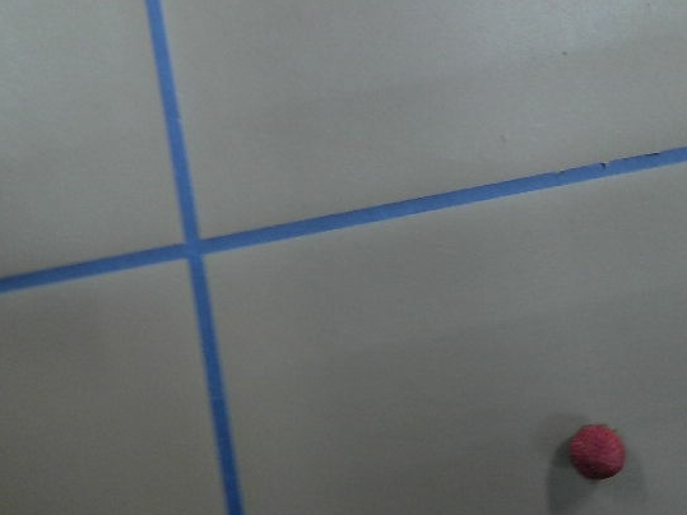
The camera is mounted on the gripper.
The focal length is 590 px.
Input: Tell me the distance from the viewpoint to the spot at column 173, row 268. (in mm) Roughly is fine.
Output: It's roughly 366mm from the lens.
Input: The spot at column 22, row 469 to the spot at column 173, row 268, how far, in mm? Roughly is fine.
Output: It comes to 147mm.
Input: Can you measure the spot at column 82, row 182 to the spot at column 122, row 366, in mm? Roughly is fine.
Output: I'd say 118mm.
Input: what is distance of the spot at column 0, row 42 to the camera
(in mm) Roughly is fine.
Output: It's about 384mm away.
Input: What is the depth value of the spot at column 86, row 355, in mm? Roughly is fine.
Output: 357mm, roughly.
